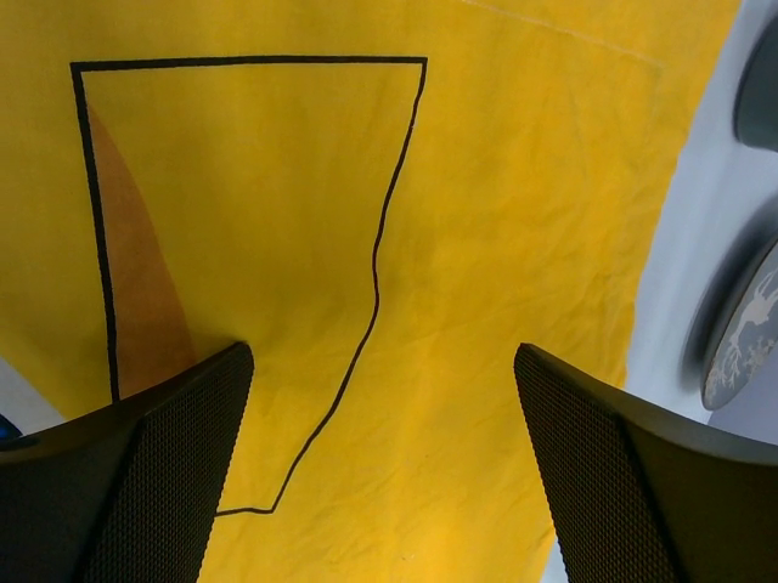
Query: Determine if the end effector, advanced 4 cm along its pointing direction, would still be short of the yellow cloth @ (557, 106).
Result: Yes
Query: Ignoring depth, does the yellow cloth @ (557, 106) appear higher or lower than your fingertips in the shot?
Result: Higher
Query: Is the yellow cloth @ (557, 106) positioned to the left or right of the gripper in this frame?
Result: Right
